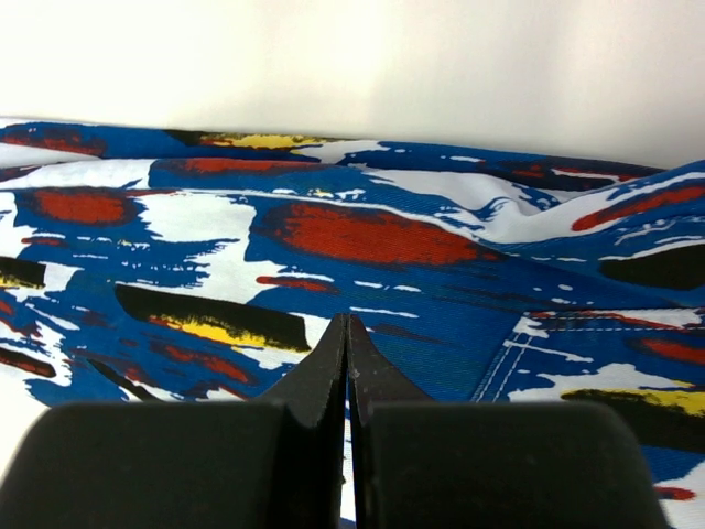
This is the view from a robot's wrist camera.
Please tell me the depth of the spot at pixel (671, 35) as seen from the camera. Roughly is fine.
about 18 centimeters
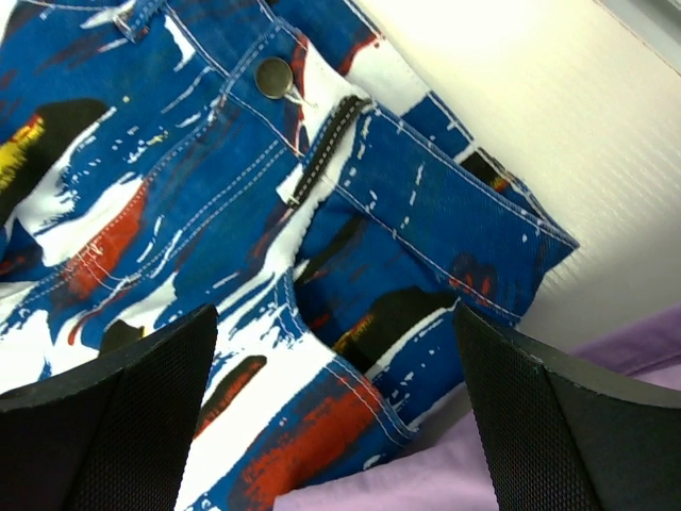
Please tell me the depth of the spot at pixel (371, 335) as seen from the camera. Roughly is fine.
about 20 centimeters
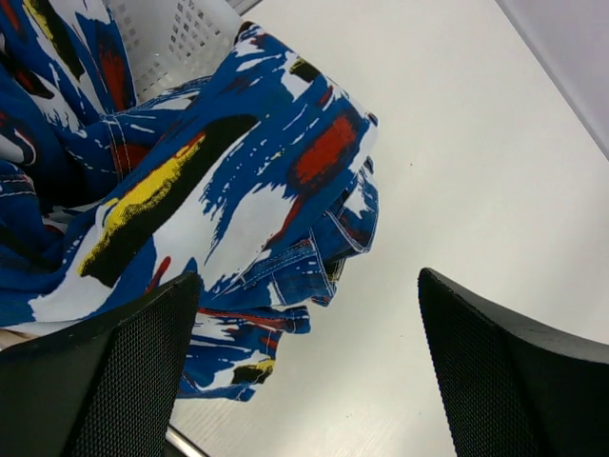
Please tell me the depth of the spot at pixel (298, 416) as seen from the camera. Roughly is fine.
about 42 centimeters
